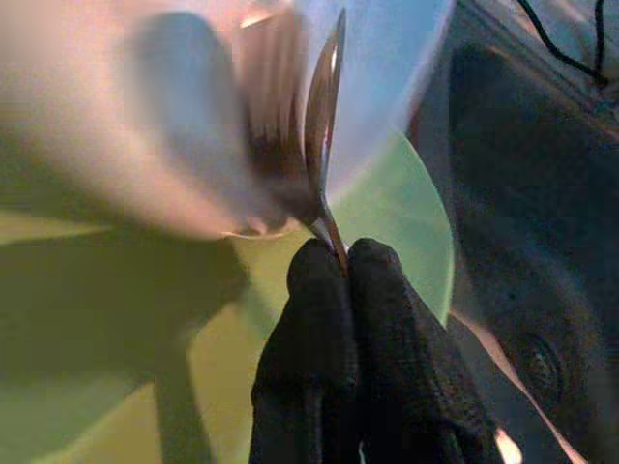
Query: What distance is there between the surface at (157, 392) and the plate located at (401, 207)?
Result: 4.5 inches
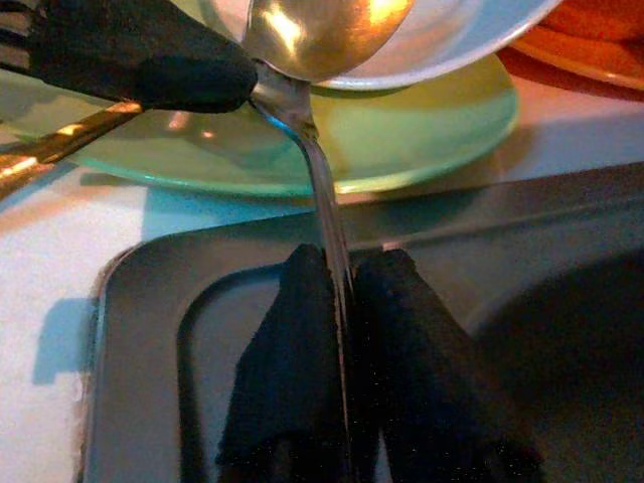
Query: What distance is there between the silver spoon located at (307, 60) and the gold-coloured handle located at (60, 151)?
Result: 3.2 inches
